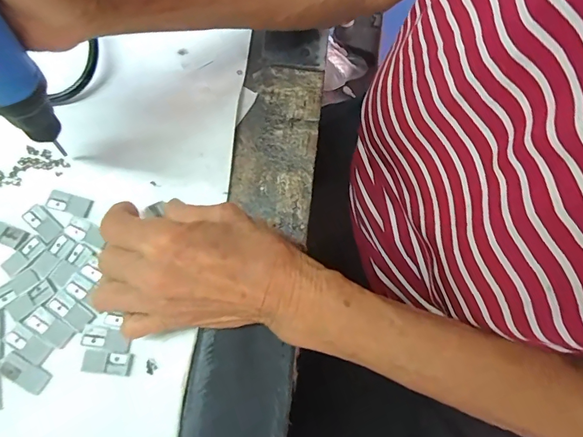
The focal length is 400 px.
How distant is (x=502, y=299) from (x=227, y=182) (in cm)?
18.4

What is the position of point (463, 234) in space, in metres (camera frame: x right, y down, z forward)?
(0.096, 0.009, 0.223)

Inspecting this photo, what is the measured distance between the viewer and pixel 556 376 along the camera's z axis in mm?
206

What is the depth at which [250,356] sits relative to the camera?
0.794 ft

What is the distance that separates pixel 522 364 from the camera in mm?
207

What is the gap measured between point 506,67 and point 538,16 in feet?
0.083

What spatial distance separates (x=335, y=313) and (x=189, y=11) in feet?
0.637

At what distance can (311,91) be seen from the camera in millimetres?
307

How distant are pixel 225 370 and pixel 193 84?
20.3 centimetres

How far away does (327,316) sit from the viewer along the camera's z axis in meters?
0.216

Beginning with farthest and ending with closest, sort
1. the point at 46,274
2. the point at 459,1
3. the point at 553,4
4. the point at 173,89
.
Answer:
1. the point at 173,89
2. the point at 46,274
3. the point at 459,1
4. the point at 553,4

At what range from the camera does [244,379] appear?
23.8 centimetres

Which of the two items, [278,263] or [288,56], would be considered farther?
[288,56]

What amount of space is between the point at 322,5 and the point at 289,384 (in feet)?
0.815

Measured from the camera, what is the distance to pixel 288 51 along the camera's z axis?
31.4 centimetres

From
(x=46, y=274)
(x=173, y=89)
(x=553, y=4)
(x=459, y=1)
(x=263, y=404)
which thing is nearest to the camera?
(x=553, y=4)

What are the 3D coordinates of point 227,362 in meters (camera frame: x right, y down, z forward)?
(-0.037, 0.083, 0.241)

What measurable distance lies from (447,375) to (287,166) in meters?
0.166

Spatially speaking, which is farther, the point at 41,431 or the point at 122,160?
the point at 122,160

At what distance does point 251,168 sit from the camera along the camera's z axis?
290mm

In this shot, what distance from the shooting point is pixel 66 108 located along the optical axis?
304 millimetres

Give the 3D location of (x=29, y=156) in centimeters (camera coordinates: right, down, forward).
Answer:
(-18.3, -4.4, 29.3)

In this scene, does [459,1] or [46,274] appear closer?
[459,1]
